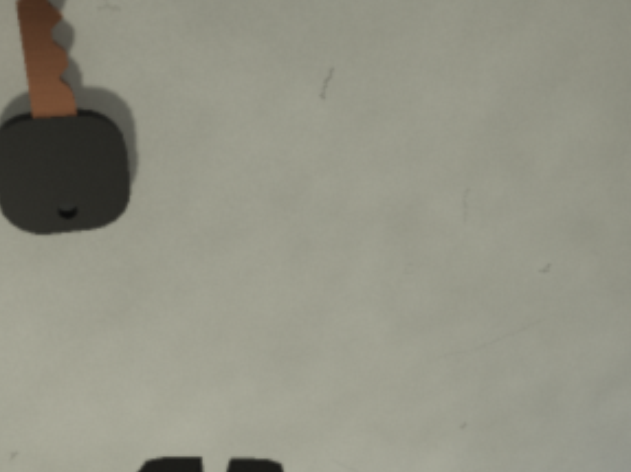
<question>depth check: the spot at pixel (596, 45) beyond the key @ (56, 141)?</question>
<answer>Yep</answer>
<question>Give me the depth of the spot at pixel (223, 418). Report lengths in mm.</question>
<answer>235 millimetres</answer>
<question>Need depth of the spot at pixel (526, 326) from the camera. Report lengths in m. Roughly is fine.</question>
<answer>0.25 metres</answer>
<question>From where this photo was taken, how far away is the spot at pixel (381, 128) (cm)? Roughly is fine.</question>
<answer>20 centimetres</answer>
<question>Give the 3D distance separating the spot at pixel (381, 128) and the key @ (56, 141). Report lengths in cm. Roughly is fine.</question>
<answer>7 centimetres</answer>
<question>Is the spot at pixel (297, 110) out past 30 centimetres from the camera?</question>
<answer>Nope</answer>
